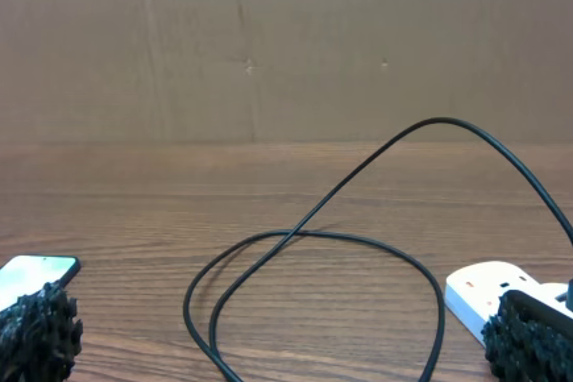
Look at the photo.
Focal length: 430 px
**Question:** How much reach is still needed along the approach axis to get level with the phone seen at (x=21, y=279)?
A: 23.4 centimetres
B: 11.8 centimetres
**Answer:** A: 23.4 centimetres

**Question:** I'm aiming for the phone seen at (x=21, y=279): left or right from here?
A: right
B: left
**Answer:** B: left

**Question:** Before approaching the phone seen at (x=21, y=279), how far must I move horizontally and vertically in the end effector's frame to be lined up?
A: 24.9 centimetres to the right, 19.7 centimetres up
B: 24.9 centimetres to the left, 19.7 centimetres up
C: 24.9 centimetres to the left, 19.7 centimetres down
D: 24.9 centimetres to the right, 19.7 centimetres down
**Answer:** C: 24.9 centimetres to the left, 19.7 centimetres down

